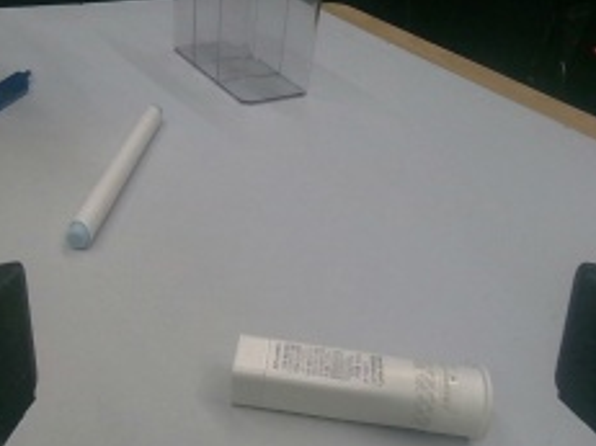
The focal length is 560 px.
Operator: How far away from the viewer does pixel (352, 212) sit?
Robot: Looks like 12.6 inches.
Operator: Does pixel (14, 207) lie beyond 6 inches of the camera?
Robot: Yes
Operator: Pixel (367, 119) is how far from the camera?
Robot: It's about 16.6 inches away.
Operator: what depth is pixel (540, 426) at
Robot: That's 8.6 inches.
